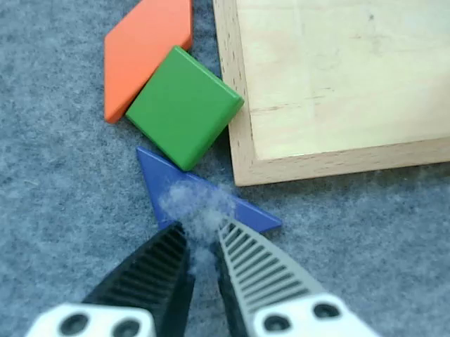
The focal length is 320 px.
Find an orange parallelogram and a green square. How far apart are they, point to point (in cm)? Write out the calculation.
Orange parallelogram: pixel (158, 24), depth: about 12.7 cm
Green square: pixel (185, 105), depth: about 11.9 cm
Difference across the image: about 3.5 cm
Depth difference = 12.7 - 11.9 = 0.8 cm
Total distance = sqrt(difference across the image^2 + depth difference^2) = sqrt(3.5^2 + 0.8^2) = 3.6 cm
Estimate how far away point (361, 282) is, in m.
0.126
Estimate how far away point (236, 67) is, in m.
0.125
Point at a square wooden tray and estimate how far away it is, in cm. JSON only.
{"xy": [342, 80], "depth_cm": 13.0}
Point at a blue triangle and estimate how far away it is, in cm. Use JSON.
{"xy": [162, 173], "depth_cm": 12.4}
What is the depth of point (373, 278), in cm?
12.6
